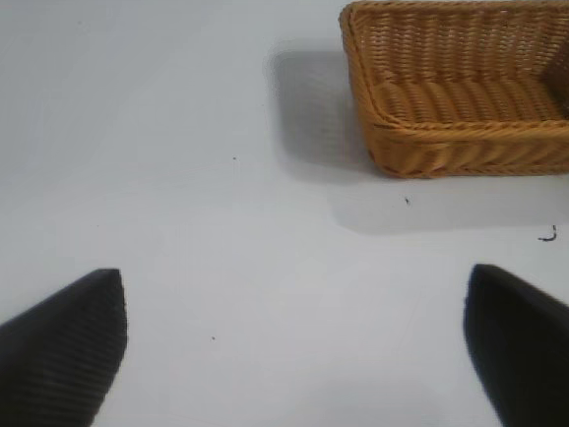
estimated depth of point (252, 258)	0.42 m.
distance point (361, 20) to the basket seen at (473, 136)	0.18 m.
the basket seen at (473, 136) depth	0.40 m.
